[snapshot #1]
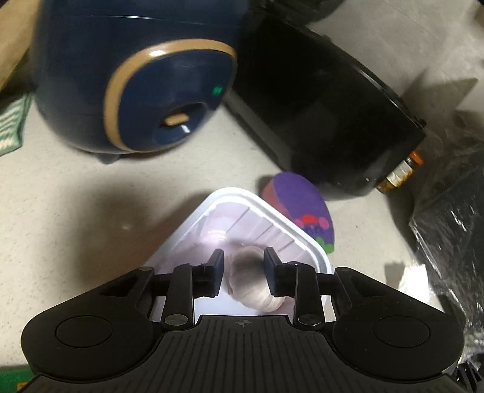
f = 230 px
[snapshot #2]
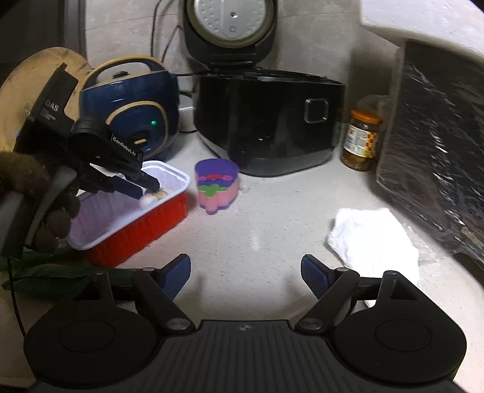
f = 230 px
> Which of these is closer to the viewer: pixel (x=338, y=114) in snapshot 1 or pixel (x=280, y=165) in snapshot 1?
pixel (x=338, y=114) in snapshot 1
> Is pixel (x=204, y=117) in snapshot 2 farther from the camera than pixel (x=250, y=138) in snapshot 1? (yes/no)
yes
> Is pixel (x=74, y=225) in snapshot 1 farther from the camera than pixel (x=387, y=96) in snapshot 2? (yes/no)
no
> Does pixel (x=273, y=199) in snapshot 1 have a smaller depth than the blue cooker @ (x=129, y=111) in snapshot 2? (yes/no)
yes
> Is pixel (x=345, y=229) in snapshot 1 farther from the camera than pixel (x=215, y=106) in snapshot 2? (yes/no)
no
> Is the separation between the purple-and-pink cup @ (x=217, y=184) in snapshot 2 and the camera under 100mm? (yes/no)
no
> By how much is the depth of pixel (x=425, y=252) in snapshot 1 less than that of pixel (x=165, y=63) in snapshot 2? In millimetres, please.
180mm
